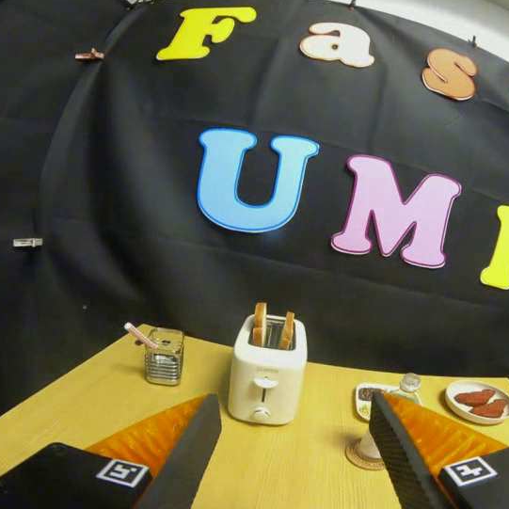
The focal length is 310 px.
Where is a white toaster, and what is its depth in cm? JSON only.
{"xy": [266, 367], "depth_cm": 45.2}
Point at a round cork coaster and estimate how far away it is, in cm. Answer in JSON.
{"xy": [357, 459], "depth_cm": 41.8}
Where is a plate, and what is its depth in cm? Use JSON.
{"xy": [463, 386], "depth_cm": 68.9}
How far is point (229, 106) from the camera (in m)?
0.760
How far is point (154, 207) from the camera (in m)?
0.758
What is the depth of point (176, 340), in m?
0.578
